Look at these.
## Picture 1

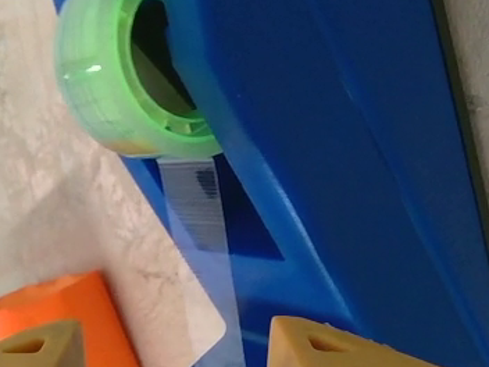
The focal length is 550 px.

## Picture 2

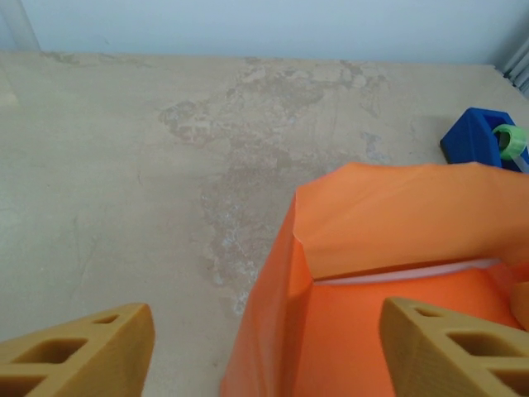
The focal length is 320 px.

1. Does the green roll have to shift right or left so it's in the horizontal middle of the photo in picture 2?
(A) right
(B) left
B
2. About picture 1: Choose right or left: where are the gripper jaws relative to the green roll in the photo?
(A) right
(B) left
A
